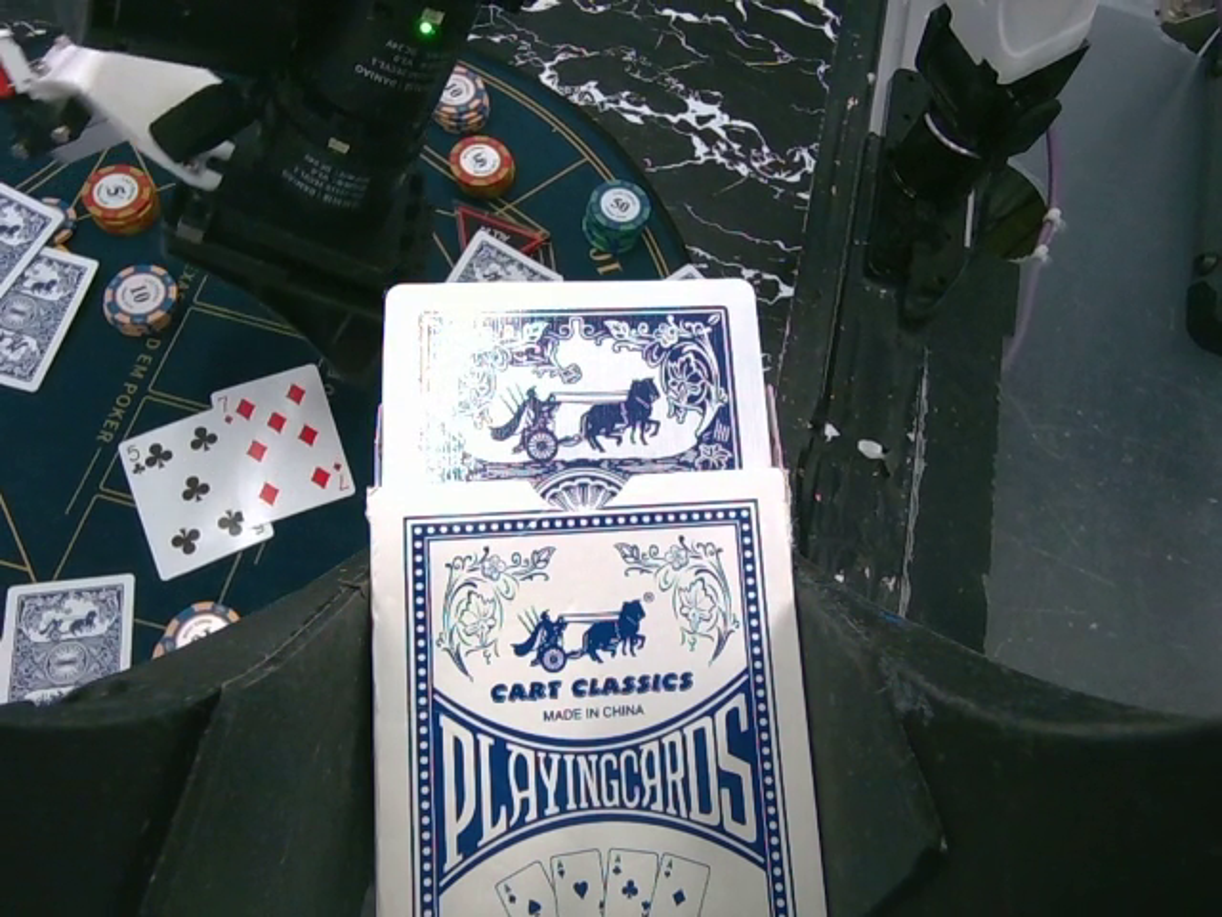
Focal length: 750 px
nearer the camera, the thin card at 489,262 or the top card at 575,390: the top card
